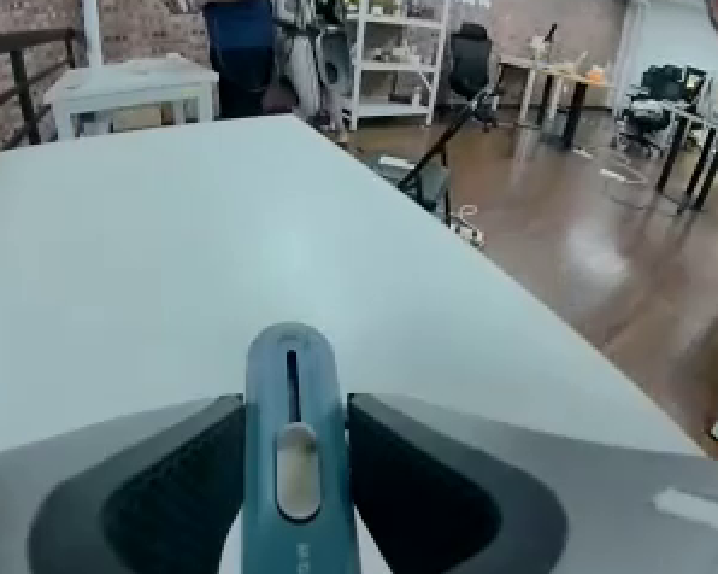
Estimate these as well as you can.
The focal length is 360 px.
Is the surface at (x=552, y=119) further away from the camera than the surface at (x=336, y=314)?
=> yep
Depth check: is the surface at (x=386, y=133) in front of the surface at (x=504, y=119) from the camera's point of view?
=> yep
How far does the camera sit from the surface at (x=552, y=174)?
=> The distance between the lens and the surface at (x=552, y=174) is 9.2 feet.
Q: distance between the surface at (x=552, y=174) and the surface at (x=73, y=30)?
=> The estimated distance from the surface at (x=73, y=30) to the surface at (x=552, y=174) is 12.8 feet.
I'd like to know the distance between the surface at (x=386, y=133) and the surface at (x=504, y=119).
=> The distance of the surface at (x=386, y=133) from the surface at (x=504, y=119) is about 6.7 feet.
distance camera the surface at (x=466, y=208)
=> From where the picture was taken, the surface at (x=466, y=208) is about 6.9 feet away.
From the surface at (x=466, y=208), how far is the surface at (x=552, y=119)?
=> The surface at (x=552, y=119) lies at a distance from the surface at (x=466, y=208) of about 10.6 feet.
